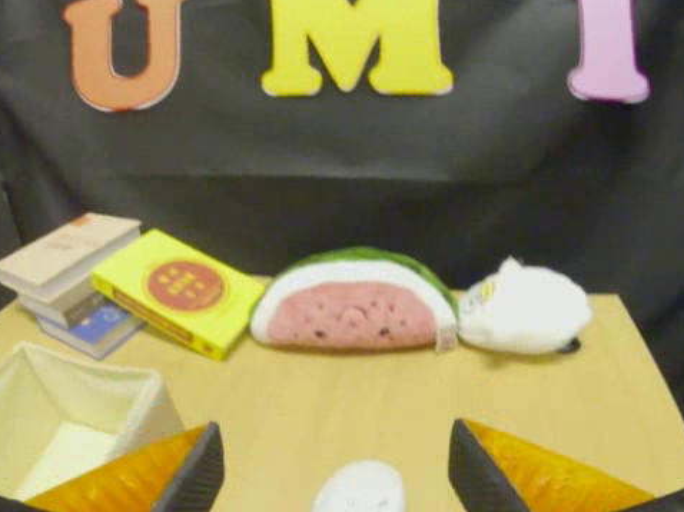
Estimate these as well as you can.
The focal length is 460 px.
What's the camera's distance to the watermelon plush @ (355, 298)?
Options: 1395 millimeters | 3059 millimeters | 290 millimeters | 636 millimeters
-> 636 millimeters
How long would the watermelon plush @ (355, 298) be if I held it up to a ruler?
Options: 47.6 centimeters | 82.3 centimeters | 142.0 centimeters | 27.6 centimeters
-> 27.6 centimeters
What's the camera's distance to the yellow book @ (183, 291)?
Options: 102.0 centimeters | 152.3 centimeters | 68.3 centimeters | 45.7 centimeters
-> 68.3 centimeters
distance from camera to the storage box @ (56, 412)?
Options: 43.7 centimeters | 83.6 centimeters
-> 43.7 centimeters
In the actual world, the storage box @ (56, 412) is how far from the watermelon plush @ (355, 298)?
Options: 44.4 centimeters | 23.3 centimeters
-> 44.4 centimeters
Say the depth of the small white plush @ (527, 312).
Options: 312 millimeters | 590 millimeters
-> 590 millimeters
